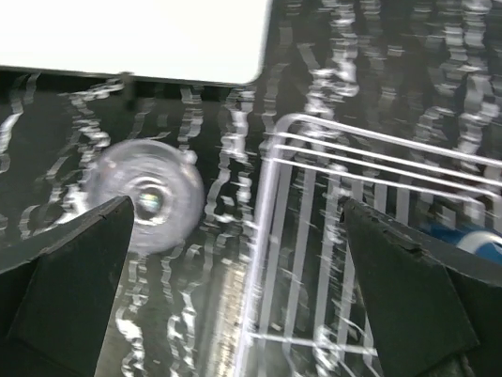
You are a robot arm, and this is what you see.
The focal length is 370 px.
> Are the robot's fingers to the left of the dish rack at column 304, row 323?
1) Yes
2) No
1
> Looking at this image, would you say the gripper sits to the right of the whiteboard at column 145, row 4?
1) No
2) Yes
2
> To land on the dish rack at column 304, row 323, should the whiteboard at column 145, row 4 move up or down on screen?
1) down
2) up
1
